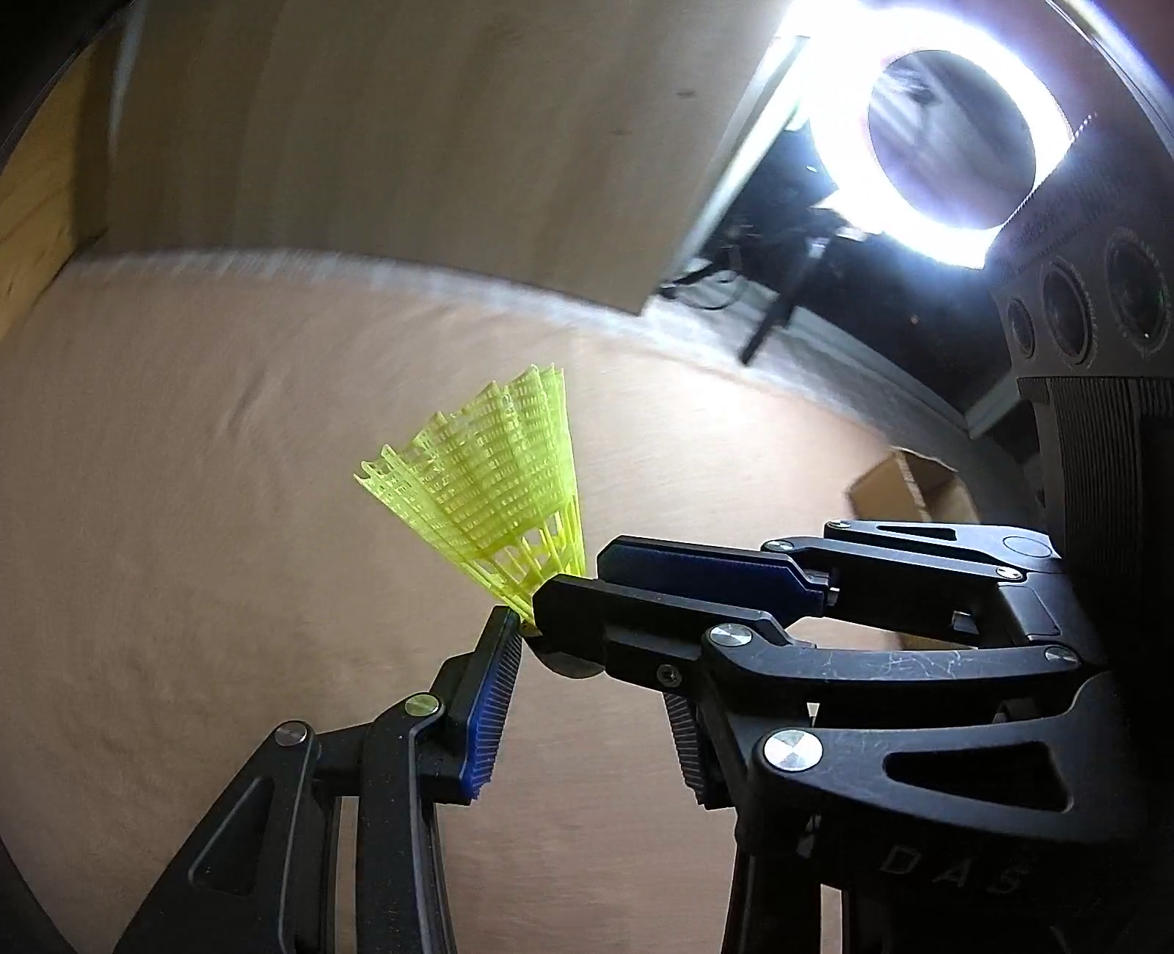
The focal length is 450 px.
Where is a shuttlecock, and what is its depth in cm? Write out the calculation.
Position in the image: (492, 500)
Endpoints: (442, 554), (566, 411)
Size in pixels = sqrt((566 - 442)^2 + (554 - 411)^2) = 189 px
Real size ≈ 5.2 cm
Depth = focal length * real size / size in pixels = 450 * 5.2 / 189 = 12.4 cm
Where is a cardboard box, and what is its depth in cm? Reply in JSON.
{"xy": [910, 492], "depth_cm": 30.0}
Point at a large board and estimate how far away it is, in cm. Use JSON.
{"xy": [412, 133], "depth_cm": 23.1}
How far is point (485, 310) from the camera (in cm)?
30.9
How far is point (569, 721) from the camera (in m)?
0.182
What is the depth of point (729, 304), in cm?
49.9
